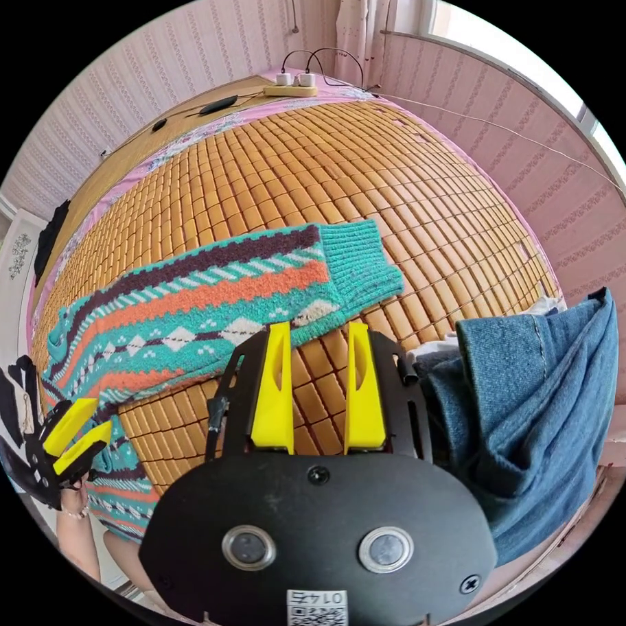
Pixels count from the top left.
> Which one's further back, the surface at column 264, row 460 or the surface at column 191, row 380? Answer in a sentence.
Depth comparison of the surface at column 264, row 460 and the surface at column 191, row 380: the farther is the surface at column 191, row 380.
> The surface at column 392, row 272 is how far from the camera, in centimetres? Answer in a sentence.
The surface at column 392, row 272 is at a depth of 18.1 cm.
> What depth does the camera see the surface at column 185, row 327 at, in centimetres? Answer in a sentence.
The range from the camera to the surface at column 185, row 327 is 17.8 cm.
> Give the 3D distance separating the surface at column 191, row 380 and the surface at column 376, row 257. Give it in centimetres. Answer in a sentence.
The surface at column 376, row 257 lies at a distance from the surface at column 191, row 380 of about 22.9 cm.
